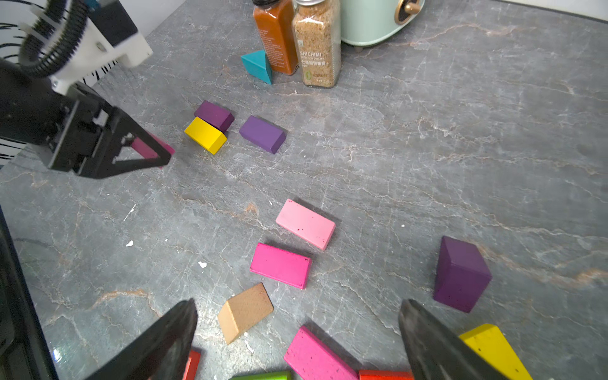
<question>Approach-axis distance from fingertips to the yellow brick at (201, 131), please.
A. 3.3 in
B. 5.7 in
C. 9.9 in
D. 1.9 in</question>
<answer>C</answer>
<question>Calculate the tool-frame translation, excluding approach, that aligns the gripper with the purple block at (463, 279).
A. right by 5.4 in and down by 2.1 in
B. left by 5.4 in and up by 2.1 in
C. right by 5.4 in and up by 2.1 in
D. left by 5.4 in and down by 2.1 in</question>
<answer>A</answer>
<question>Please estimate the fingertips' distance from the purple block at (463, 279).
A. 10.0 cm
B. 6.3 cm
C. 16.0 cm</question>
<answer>C</answer>
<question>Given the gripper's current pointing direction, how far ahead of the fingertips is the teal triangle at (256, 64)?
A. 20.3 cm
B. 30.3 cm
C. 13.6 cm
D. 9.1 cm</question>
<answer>B</answer>
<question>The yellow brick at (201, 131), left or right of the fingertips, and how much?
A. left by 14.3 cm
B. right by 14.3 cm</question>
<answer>A</answer>
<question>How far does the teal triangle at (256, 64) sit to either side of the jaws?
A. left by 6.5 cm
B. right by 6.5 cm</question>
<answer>A</answer>
